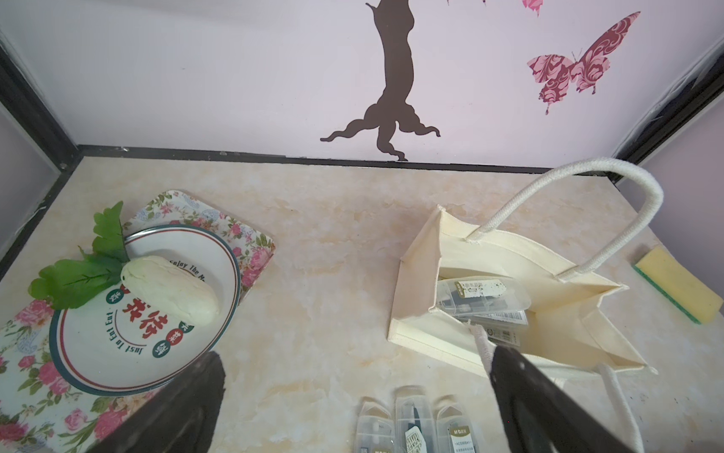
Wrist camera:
**Question:** How far back from the lens is the surface at (634, 312), in inches?
**Answer:** The camera is 19.5 inches from the surface at (634, 312).

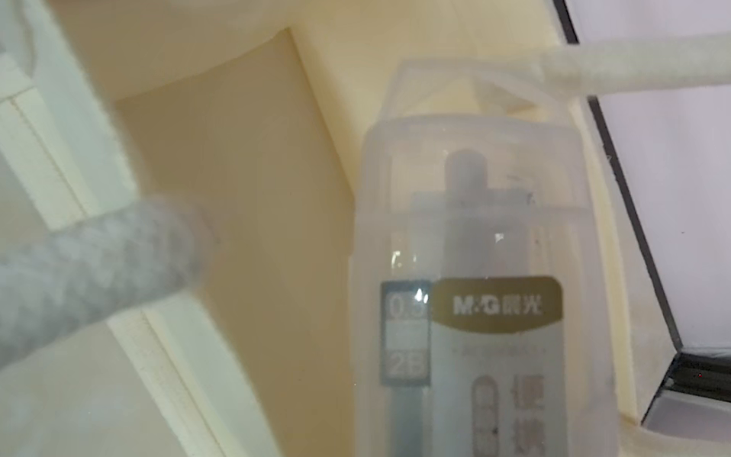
**Question:** How far back from the lens is the surface at (176, 448), in inches?
**Answer:** The camera is 9.1 inches from the surface at (176, 448).

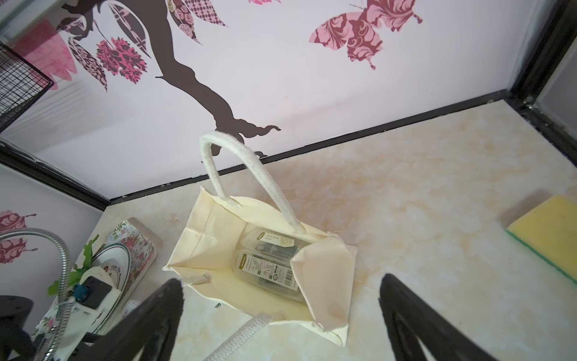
**Question:** How far back from the lens is the surface at (100, 159), in inches?
**Answer:** The camera is 23.2 inches from the surface at (100, 159).

